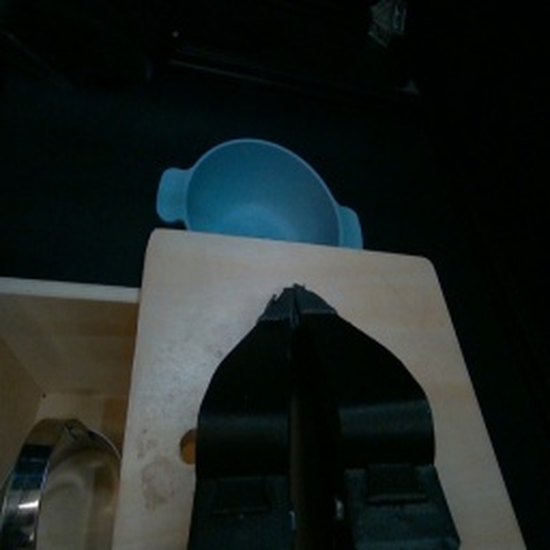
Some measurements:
far object pixel x=267, y=336 vs pixel x=203, y=512: pixel x=267, y=336
straight-line distance pixel x=209, y=364 to pixel x=273, y=338: 3.0 cm
pixel x=209, y=364 depth value: 12.0 cm
pixel x=228, y=467 distance to camera: 7.1 cm
true distance pixel x=267, y=336 to pixel x=203, y=512: 4.5 cm
